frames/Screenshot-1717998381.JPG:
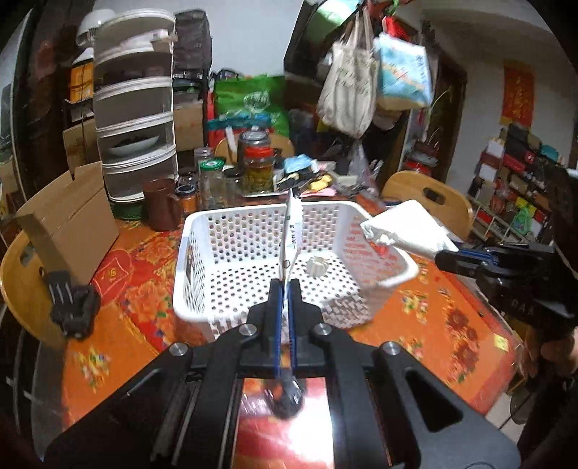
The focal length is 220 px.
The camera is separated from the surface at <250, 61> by 43 in.
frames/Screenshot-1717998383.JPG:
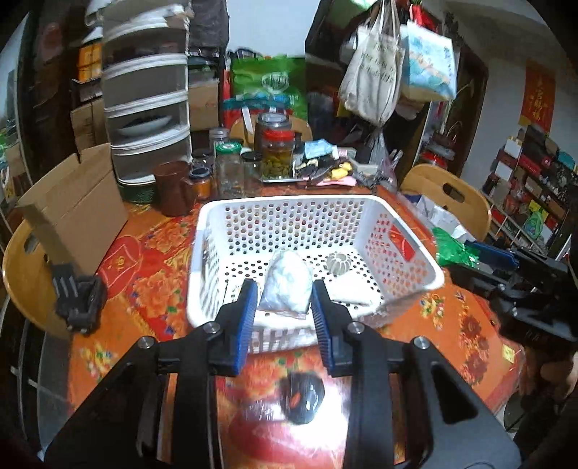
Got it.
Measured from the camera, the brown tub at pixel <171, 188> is 18 in away.
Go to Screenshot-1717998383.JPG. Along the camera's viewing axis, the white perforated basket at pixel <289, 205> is 14 in out.
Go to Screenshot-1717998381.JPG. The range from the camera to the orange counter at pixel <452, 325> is 12 in.
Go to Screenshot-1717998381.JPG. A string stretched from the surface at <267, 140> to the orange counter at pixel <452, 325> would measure 27 in.
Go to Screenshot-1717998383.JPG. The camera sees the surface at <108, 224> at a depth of 15 in.
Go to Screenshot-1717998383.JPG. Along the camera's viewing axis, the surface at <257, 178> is 22 in out.
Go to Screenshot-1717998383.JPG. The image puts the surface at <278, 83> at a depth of 35 in.
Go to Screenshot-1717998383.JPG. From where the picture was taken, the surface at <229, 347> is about 3 in away.
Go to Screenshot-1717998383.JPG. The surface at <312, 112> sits 42 in from the camera.
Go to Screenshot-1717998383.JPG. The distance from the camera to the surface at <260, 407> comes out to 8 in.
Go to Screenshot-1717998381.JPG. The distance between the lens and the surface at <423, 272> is 17 in.
